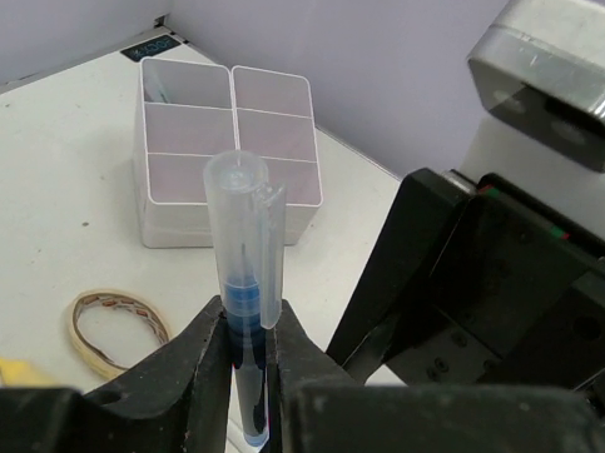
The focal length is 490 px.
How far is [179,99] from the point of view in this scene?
1.779 ft

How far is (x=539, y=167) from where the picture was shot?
0.157 m

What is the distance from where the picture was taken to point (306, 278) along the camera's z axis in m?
0.563

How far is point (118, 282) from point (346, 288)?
0.254 meters

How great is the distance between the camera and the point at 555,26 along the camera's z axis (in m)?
0.124

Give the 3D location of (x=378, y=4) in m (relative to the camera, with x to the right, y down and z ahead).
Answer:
(0.104, -0.305, 0.698)

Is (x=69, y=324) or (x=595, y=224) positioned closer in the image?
(x=595, y=224)

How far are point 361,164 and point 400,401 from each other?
732 millimetres

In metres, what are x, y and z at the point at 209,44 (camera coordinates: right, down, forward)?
(-0.161, -0.313, 0.854)

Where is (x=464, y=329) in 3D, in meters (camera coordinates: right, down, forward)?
(0.059, 0.038, 0.184)

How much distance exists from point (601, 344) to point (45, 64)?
74.9 centimetres

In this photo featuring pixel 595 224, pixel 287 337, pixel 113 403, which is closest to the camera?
pixel 113 403

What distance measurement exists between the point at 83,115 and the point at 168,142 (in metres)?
0.165

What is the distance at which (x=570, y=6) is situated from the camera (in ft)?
0.407

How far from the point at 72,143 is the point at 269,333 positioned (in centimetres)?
54.7

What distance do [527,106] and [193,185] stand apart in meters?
0.420

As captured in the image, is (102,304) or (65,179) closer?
(102,304)

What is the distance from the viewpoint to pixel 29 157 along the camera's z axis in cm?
53.6

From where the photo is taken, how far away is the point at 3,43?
0.600 metres

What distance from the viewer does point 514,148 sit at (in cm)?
16.2

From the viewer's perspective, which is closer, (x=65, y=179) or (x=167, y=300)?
(x=167, y=300)

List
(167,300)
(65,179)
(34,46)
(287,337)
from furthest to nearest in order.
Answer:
(34,46), (65,179), (167,300), (287,337)

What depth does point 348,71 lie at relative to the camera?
76.5 centimetres
